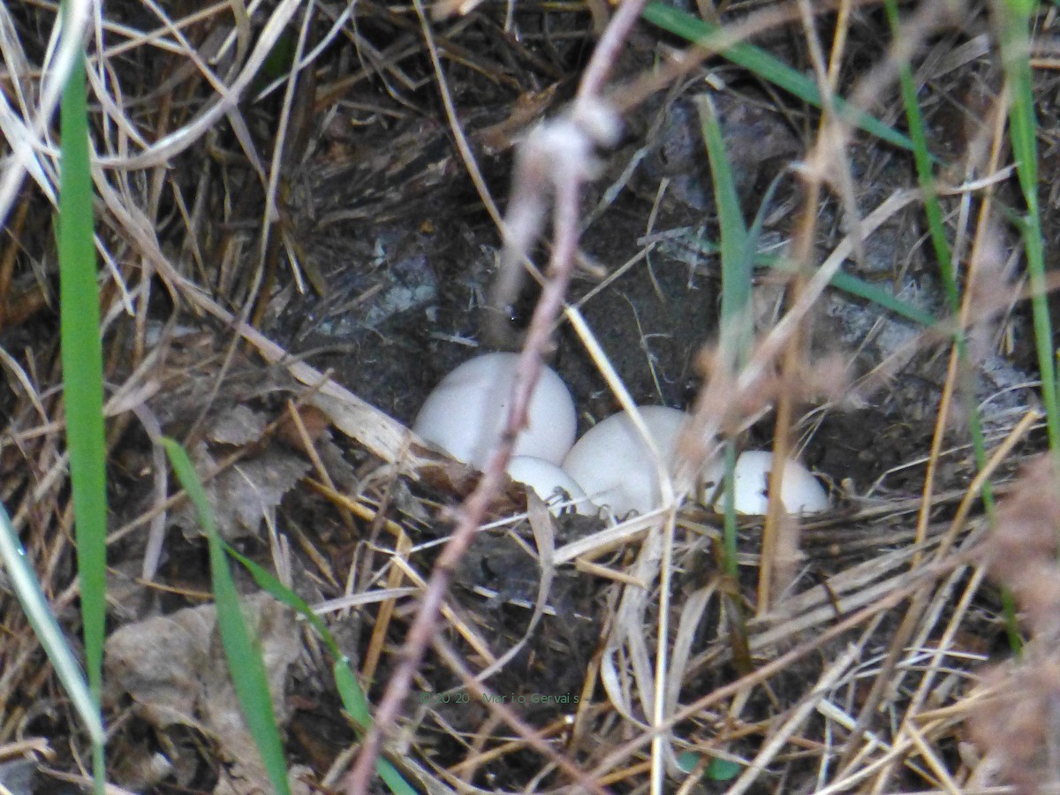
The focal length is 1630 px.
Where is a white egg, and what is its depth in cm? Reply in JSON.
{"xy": [487, 412], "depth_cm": 41.7}
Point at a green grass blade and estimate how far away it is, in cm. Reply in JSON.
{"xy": [730, 296], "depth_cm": 33.3}
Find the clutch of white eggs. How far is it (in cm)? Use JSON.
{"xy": [597, 449], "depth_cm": 41.9}
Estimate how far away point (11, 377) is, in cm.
37.4
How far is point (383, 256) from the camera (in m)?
0.447
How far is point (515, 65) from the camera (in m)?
0.424
